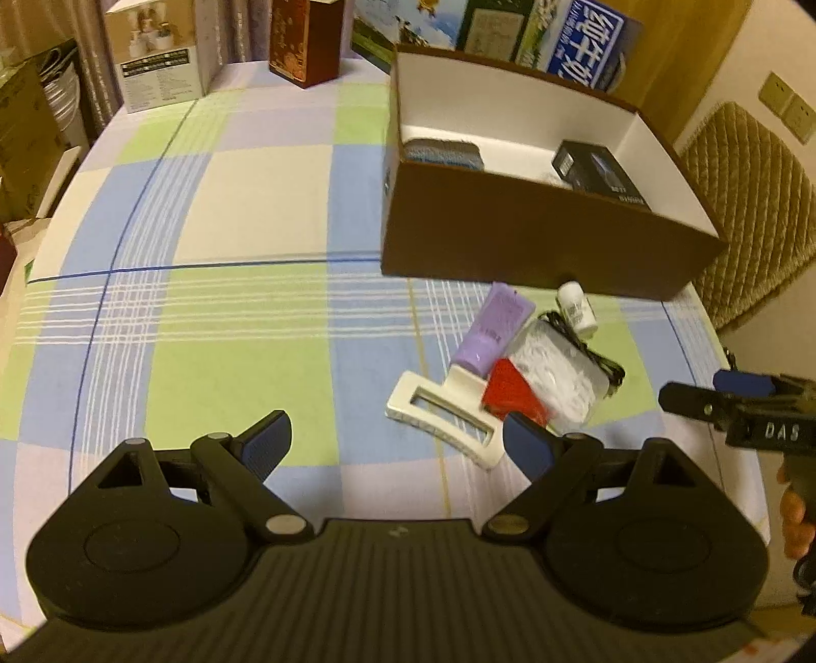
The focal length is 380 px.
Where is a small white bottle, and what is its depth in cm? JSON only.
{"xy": [575, 308], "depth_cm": 31.1}
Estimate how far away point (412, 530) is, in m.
0.060
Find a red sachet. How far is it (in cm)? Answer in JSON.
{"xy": [510, 390], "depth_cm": 24.4}
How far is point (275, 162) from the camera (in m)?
0.379
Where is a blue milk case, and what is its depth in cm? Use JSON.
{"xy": [586, 43], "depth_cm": 40.4}
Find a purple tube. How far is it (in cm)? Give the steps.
Location: (494, 326)
Endpoints: (472, 322), (509, 342)
Size in the image = √((509 − 472)² + (342 − 322)²) = 42 px
True size ≈ 3.3 cm
Depth = focal length × true size / size in the image = 380 × 3.3 / 42 = 29.9 cm
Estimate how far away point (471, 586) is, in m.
0.046
